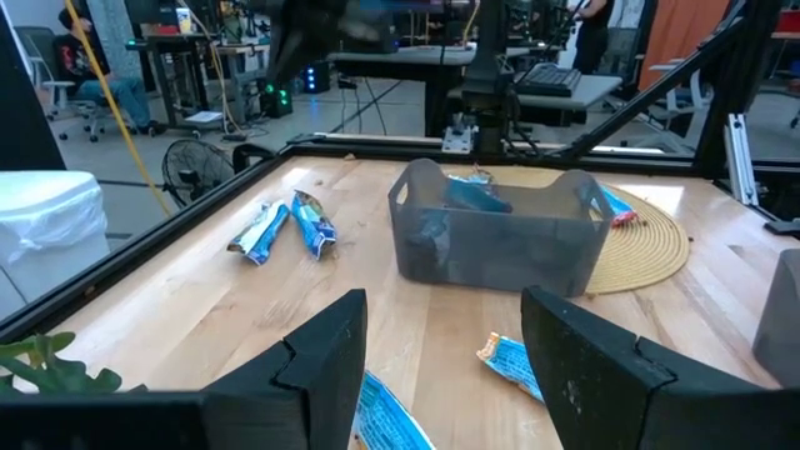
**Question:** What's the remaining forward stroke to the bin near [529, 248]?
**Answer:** The bin near [529, 248]: 8.8in.

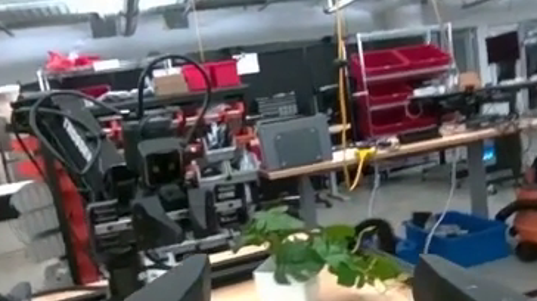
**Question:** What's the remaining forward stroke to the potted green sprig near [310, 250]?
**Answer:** The potted green sprig near [310, 250]: 14.8in.

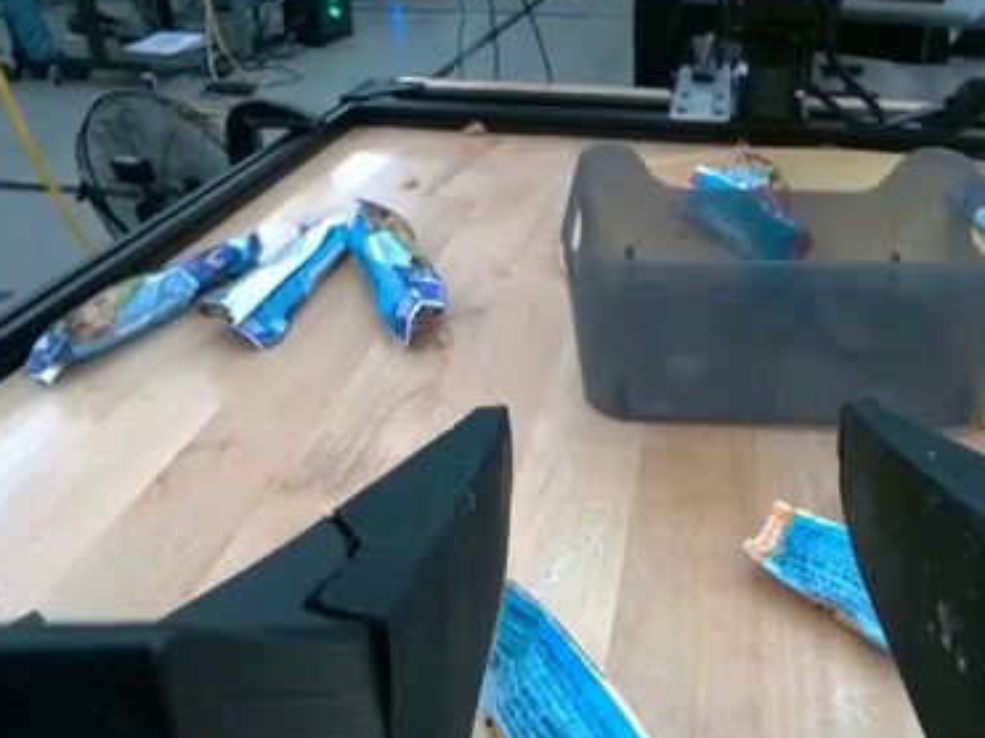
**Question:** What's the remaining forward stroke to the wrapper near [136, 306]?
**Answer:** The wrapper near [136, 306]: 12.1in.

